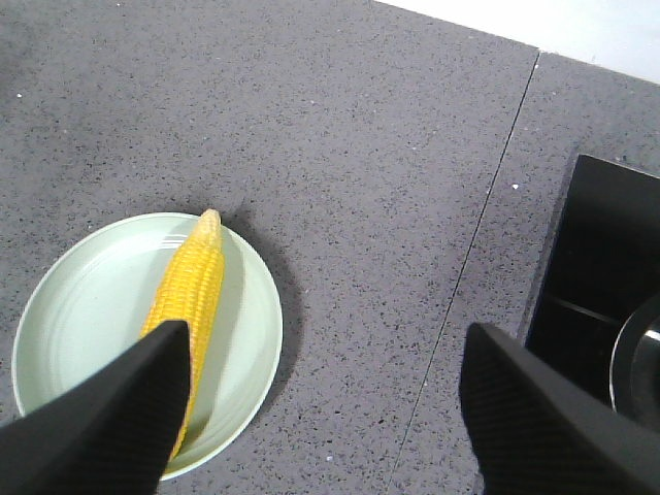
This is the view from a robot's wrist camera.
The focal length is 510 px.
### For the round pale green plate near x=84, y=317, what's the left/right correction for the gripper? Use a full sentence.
With respect to the gripper tips, the lateral displacement of the round pale green plate near x=84, y=317 is 19 cm to the left.

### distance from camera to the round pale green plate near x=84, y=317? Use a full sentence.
The range from the camera to the round pale green plate near x=84, y=317 is 40 cm.

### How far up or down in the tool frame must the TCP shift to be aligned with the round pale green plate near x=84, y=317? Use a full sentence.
In the tool frame, the vertical correction needed to align with the round pale green plate near x=84, y=317 is 13 cm down.

